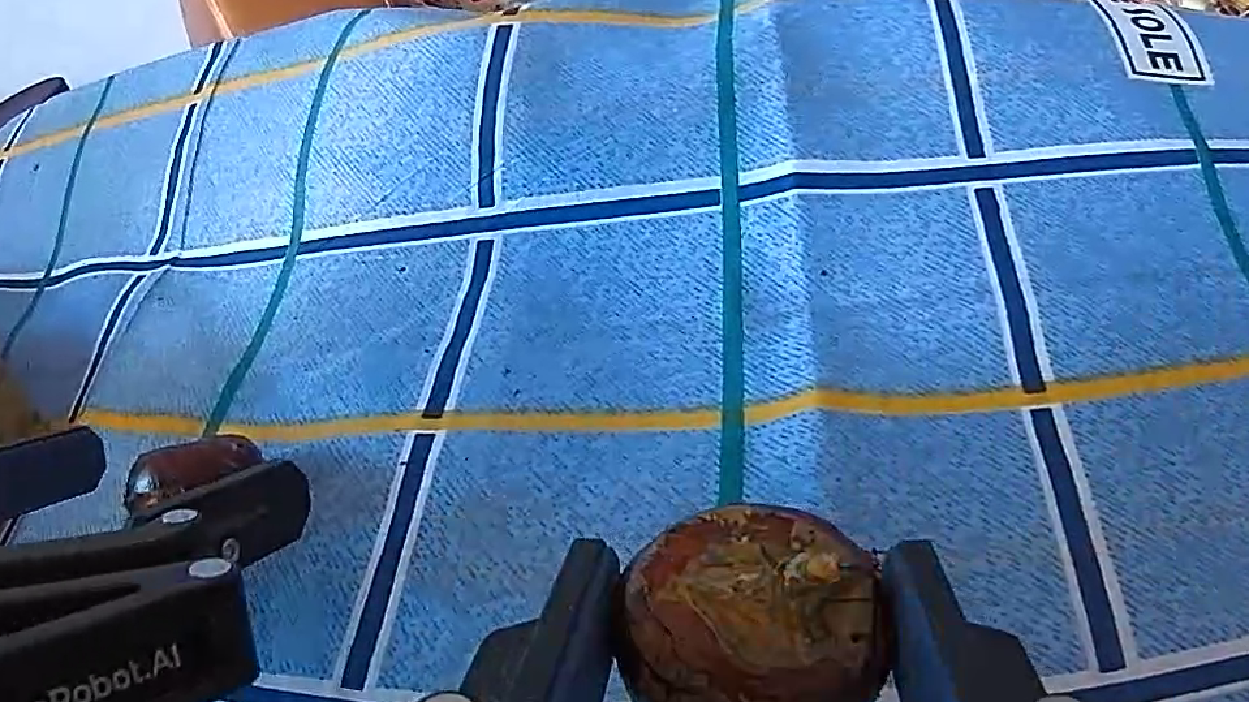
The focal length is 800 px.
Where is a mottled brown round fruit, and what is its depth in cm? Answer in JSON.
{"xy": [753, 619], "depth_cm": 10.1}
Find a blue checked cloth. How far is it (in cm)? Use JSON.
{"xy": [1224, 336], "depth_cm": 19.1}
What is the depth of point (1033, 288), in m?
0.208
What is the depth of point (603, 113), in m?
0.246
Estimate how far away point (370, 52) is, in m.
0.263
